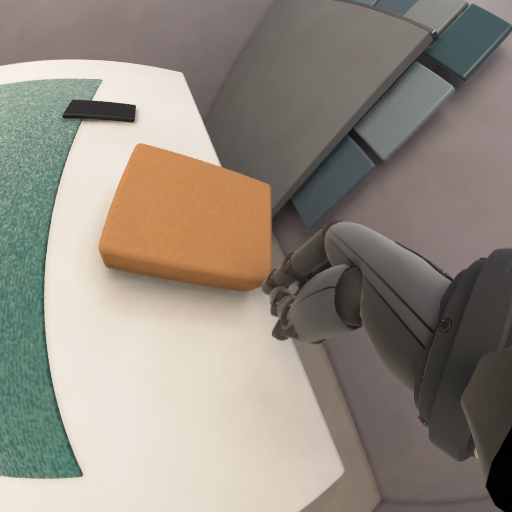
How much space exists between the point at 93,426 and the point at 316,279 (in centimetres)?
20.0

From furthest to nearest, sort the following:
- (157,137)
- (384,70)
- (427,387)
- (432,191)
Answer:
(432,191), (384,70), (157,137), (427,387)

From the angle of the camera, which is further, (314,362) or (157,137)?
(314,362)

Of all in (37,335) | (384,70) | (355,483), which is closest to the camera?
(37,335)

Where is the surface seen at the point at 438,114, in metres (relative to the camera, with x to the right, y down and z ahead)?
(0.793, -0.615, 0.617)

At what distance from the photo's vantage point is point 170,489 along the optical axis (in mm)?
106

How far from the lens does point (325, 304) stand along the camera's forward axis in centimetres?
8.6

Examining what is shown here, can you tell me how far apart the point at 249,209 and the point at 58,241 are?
0.21m

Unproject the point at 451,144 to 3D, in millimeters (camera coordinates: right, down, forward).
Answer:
(811, -462, 607)

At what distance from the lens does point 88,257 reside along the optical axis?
18.1 cm

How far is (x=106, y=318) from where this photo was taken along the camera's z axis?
0.542 ft

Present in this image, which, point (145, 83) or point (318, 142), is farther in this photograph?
point (318, 142)

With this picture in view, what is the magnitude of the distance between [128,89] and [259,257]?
52.7 centimetres

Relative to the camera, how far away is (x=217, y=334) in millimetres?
214

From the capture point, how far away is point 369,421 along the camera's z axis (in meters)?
0.95

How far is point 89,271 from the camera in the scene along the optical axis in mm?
176

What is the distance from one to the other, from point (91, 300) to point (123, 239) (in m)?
0.07

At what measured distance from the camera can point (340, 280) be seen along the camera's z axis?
86mm

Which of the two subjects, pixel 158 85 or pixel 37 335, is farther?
pixel 158 85

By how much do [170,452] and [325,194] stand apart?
1.04m

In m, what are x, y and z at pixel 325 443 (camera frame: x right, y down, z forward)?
(0.082, 0.221, 0.194)

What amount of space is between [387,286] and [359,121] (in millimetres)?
1024

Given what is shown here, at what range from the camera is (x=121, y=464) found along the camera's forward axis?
10.2cm
